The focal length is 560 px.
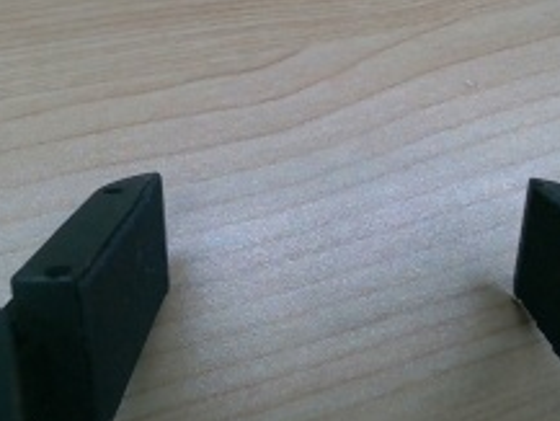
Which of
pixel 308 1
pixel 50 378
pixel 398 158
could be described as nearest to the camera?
pixel 50 378

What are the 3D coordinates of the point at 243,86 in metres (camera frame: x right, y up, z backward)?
(-0.008, 0.029, -0.131)

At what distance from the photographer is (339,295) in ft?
0.36

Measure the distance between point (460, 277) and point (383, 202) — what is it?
22mm

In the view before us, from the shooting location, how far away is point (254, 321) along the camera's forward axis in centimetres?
10.7

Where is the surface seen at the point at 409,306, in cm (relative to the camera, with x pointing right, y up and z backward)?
(2.5, -1.8, -10.8)

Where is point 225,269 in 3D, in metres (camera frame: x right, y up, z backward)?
(-0.011, -0.012, -0.111)

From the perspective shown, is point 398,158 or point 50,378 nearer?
point 50,378

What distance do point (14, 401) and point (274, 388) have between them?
0.178ft

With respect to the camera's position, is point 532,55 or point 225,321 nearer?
point 225,321

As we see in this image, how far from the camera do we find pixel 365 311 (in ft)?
0.35

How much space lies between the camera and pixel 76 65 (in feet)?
0.44

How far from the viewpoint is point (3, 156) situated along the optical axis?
12.2cm

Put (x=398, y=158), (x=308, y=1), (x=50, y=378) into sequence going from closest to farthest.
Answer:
(x=50, y=378) → (x=398, y=158) → (x=308, y=1)

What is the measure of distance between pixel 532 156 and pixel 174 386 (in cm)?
9.0

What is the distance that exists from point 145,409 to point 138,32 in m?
0.09

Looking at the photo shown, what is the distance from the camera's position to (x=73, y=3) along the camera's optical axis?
14.2 cm

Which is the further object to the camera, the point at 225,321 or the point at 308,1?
the point at 308,1

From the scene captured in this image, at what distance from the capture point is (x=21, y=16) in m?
0.14

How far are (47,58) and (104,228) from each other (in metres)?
0.08

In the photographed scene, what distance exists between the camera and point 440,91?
13.1cm

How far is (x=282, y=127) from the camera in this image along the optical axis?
126 mm

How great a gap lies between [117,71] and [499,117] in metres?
0.09
